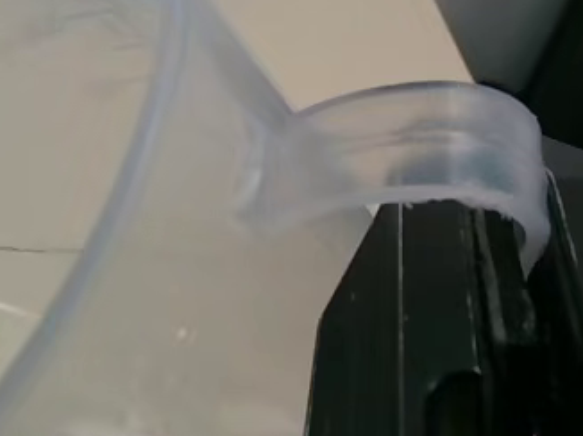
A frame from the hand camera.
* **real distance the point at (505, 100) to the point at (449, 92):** 0.3 inches
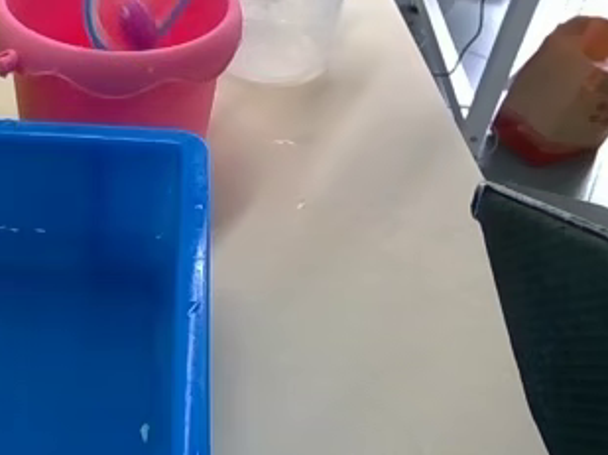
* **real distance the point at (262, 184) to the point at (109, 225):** 4.8 inches
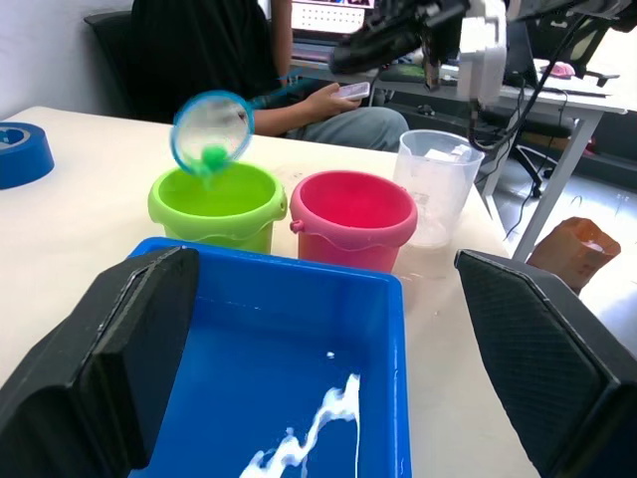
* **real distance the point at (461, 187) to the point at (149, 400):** 15.1 inches
